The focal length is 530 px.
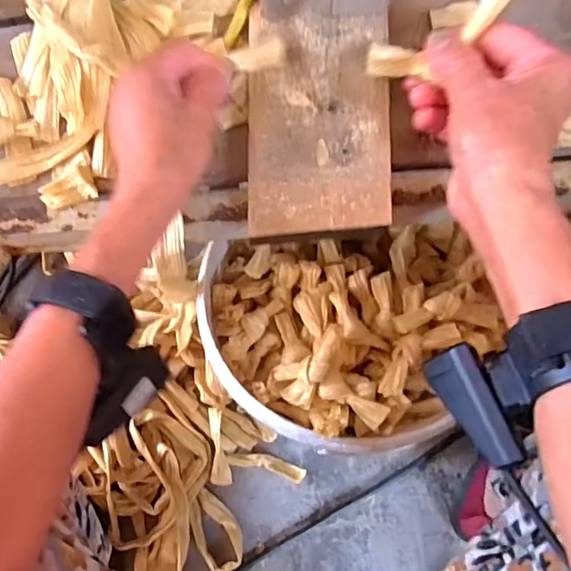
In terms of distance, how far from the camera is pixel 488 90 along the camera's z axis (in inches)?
12.42

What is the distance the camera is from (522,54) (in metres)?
0.337

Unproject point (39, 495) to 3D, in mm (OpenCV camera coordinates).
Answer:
(-114, 98, 217)

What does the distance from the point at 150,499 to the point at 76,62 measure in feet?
1.608

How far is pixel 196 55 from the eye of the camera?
334mm

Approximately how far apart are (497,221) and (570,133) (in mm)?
123

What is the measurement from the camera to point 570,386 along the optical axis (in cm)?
26.5

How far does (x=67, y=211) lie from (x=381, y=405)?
0.922 feet

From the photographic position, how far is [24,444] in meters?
0.215

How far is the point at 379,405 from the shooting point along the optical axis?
1.422ft

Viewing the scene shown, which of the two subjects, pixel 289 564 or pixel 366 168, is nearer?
pixel 366 168

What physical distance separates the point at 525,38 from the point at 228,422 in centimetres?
48.4

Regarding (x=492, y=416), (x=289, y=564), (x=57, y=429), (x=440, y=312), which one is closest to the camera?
(x=57, y=429)

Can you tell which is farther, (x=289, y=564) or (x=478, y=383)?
(x=289, y=564)

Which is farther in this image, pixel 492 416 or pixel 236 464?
pixel 236 464

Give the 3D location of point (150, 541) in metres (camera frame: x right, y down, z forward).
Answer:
(-0.167, 0.320, 0.599)

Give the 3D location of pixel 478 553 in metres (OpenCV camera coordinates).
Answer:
(0.111, 0.159, 0.319)

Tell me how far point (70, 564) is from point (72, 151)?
272 millimetres

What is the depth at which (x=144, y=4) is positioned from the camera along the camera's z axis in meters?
0.385

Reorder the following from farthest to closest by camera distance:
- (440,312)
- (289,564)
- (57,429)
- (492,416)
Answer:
(289,564)
(440,312)
(492,416)
(57,429)

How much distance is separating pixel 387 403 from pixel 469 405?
14.2 centimetres

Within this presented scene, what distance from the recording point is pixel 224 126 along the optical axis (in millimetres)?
376

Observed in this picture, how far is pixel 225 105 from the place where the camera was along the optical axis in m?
0.382
